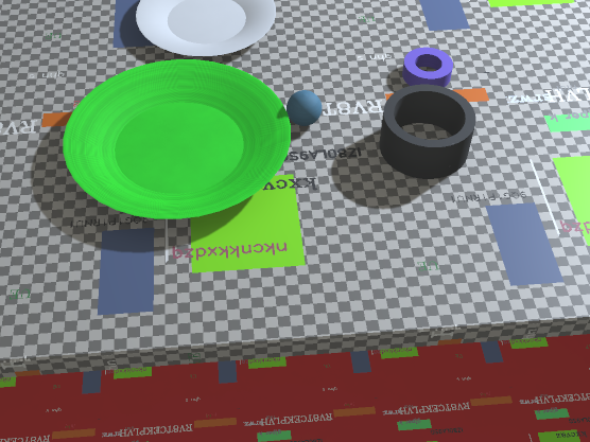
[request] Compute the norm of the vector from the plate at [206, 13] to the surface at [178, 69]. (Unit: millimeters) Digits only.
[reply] 132
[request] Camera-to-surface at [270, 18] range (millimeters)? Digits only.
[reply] 1068
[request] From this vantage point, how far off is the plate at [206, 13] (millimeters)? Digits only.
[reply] 1090
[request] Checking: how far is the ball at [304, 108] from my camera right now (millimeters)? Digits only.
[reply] 936
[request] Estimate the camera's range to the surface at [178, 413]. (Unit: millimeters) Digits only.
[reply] 1434
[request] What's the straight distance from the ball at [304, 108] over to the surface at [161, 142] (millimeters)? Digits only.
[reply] 161
